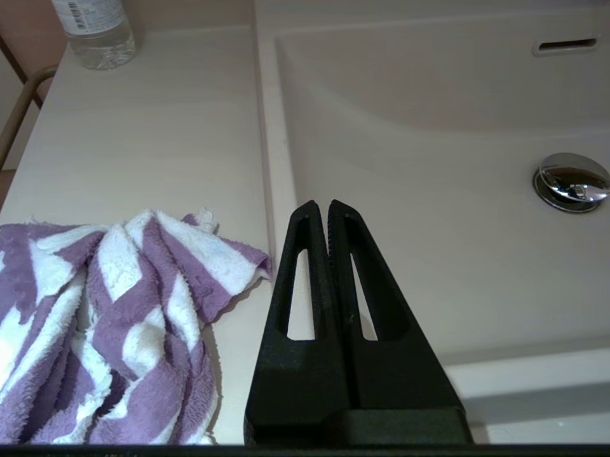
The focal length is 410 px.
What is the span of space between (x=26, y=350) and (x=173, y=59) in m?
0.349

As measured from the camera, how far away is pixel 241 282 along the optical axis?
0.262m

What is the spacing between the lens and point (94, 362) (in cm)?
22.3

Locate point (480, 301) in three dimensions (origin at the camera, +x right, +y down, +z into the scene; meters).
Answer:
(0.139, 0.059, 0.334)

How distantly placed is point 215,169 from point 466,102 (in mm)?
276

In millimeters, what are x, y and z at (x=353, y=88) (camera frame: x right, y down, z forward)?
(50, -145, 435)

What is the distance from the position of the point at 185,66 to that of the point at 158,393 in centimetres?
36.3

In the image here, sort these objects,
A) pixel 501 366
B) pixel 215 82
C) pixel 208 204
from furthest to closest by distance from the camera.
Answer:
pixel 215 82, pixel 208 204, pixel 501 366

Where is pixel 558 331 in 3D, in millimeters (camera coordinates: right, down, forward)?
(192, 79, 321)

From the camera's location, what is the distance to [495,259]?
359mm

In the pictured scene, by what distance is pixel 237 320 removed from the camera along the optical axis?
26.2cm

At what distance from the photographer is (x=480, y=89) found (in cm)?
44.0

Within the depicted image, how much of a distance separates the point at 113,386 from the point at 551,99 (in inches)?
19.15

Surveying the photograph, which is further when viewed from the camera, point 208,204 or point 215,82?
point 215,82

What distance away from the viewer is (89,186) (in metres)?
0.341

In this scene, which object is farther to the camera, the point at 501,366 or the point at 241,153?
the point at 241,153

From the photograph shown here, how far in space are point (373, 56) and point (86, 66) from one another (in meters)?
0.312

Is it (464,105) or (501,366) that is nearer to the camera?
(501,366)

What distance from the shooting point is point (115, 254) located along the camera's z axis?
0.247 m

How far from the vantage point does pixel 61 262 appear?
241 mm

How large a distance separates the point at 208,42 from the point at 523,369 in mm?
453

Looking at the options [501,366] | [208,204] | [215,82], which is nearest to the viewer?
[501,366]

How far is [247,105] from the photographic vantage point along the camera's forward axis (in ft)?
1.338
